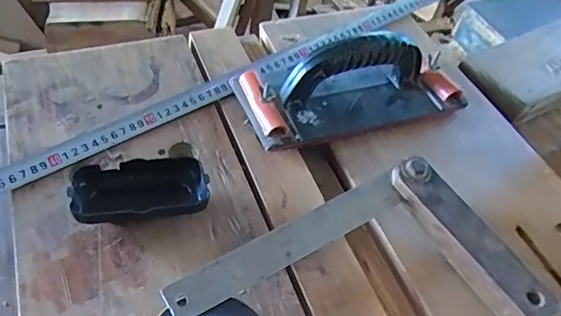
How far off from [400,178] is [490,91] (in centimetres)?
24.2

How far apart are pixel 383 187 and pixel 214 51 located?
0.254m

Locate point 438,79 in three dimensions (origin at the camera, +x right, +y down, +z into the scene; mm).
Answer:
(159, -80, 547)

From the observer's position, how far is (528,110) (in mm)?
583

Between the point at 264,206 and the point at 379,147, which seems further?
the point at 379,147

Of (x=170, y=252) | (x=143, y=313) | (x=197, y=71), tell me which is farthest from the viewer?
(x=197, y=71)

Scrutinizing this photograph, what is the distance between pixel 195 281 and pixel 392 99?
29.2cm

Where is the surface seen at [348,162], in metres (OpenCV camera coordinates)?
(0.061, 0.005, 0.475)

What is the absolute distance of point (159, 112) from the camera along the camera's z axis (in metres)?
0.475

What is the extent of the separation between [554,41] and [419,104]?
23.7 centimetres

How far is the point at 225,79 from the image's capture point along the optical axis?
52.0 centimetres

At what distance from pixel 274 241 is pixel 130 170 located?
0.138 meters

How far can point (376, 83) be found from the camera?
539 mm

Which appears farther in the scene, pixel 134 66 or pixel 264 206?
pixel 134 66

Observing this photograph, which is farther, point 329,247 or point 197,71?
point 197,71

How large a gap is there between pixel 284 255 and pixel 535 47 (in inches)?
17.68

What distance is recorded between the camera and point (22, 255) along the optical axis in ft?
1.164

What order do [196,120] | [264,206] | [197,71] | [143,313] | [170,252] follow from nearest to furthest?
1. [143,313]
2. [170,252]
3. [264,206]
4. [196,120]
5. [197,71]

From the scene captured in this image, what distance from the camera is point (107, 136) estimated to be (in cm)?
44.6

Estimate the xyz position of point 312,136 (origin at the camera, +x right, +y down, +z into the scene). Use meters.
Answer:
(0.028, -0.020, 0.477)

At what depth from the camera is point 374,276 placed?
0.415m

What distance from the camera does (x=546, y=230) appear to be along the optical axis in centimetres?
46.6

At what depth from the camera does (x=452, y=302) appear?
0.394 m
